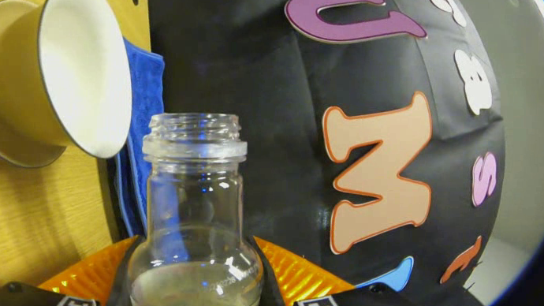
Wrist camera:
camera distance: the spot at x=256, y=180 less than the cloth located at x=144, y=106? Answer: no
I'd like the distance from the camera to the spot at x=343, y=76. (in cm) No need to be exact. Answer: about 54 centimeters
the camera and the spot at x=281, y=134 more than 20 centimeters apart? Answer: yes
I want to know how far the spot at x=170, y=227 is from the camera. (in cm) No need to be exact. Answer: about 9 centimeters
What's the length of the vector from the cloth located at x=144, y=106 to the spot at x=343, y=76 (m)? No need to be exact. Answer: about 0.44 meters
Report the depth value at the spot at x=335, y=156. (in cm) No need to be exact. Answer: about 53 centimeters
